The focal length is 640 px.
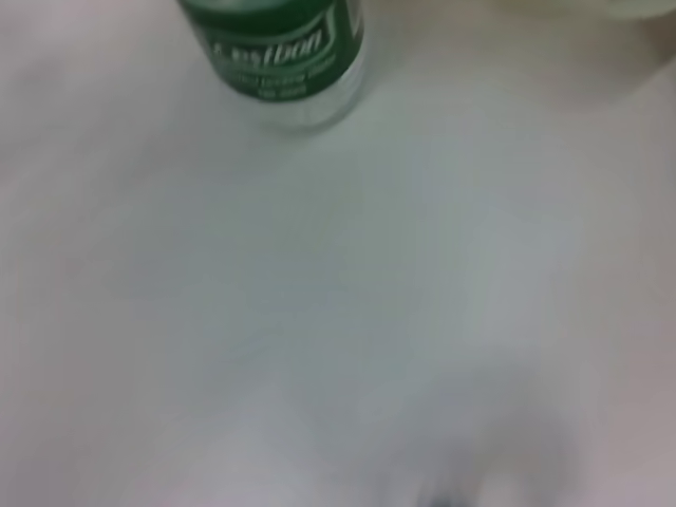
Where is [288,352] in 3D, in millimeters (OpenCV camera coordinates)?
(-21, 36, 234)

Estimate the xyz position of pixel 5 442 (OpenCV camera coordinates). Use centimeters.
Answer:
(-12.4, 6.8, 23.6)

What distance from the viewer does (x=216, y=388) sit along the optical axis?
0.765 ft

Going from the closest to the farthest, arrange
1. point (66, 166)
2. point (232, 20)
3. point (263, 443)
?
point (232, 20), point (263, 443), point (66, 166)

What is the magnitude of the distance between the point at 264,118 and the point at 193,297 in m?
0.075

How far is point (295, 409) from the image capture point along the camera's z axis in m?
0.228

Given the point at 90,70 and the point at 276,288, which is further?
the point at 90,70

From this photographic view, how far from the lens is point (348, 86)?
0.800ft

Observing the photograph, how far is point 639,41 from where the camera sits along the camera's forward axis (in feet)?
0.847

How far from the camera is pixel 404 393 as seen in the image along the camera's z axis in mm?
225

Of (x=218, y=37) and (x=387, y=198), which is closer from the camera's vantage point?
(x=218, y=37)

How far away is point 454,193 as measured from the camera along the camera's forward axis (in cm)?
24.7

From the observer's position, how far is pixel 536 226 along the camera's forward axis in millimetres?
240

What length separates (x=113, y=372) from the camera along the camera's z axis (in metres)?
0.239

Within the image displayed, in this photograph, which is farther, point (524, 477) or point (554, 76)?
point (554, 76)

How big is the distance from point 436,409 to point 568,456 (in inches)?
1.78

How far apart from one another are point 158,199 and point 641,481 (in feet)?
0.664

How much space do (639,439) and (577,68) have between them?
0.143 meters

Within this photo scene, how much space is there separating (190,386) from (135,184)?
86 millimetres

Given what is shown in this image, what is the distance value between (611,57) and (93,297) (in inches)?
8.84

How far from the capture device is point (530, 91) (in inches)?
10.11

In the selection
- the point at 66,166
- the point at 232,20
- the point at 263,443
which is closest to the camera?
the point at 232,20

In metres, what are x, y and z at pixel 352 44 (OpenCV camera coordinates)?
(0.002, -0.075, 0.228)
